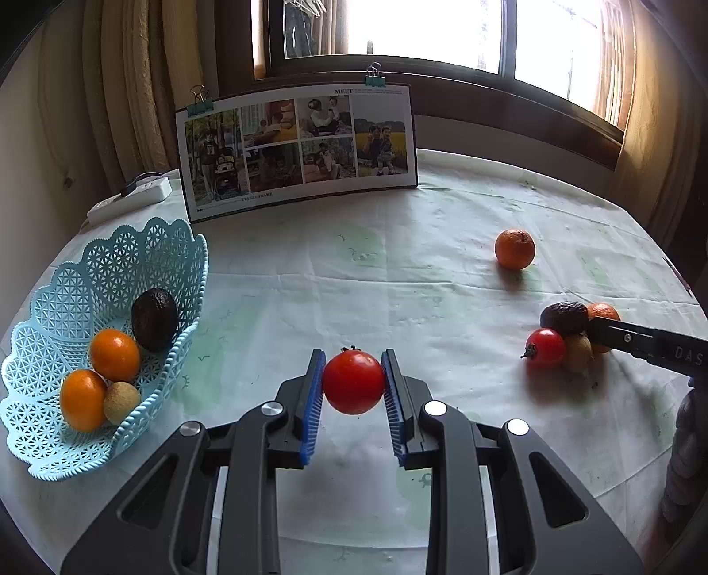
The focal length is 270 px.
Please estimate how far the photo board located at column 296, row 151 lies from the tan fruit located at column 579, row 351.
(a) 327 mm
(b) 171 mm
(a) 327 mm

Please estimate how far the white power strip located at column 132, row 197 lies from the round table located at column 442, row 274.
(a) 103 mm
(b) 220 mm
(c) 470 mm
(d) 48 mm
(c) 470 mm

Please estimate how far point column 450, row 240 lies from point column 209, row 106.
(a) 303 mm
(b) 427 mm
(a) 303 mm

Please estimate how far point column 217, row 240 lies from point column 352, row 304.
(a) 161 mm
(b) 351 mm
(a) 161 mm

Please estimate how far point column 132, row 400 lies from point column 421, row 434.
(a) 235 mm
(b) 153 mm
(b) 153 mm

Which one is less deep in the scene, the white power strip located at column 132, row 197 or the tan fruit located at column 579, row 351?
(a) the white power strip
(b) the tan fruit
(b) the tan fruit

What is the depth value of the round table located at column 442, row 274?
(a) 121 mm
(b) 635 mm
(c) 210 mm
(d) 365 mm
(c) 210 mm

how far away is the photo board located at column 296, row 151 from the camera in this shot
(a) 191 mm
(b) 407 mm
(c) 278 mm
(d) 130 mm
(c) 278 mm

